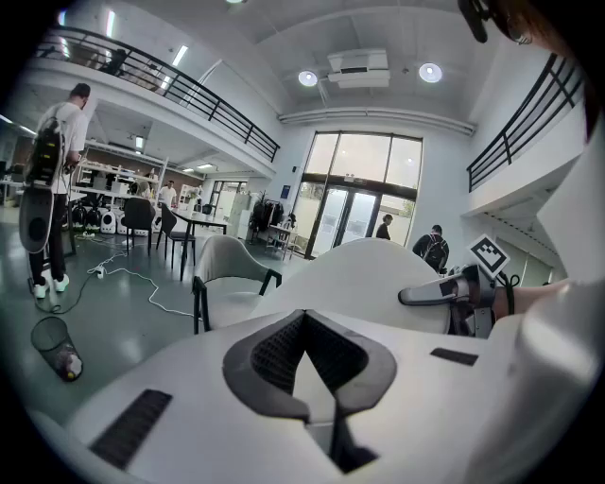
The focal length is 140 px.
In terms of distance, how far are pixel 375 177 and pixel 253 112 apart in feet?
13.991

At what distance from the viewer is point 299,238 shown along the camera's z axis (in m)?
4.470

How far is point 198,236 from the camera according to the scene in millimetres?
3278

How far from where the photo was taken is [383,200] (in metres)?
3.541

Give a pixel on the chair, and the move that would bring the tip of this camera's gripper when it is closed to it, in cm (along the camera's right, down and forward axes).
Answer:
(232,266), offset (-46.8, 10.7, 77.1)

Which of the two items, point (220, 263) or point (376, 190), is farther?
point (376, 190)

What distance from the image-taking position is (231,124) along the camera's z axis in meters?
3.106

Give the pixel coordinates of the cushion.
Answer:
(369,279)

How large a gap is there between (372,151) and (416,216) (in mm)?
2324

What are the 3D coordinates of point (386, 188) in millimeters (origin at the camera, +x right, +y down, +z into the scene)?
(2323, -1473, 3479)

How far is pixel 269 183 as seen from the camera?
479.6 centimetres

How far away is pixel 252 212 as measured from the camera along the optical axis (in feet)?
14.086

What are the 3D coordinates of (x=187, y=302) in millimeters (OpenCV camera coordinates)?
(-1077, 578, 1076)

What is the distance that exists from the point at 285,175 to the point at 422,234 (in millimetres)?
4419

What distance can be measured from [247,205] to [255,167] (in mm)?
1306

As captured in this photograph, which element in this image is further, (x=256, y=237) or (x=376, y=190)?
(x=256, y=237)

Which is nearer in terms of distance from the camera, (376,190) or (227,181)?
(376,190)

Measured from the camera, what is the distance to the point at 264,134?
402.5 cm

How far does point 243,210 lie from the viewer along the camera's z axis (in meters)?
4.622
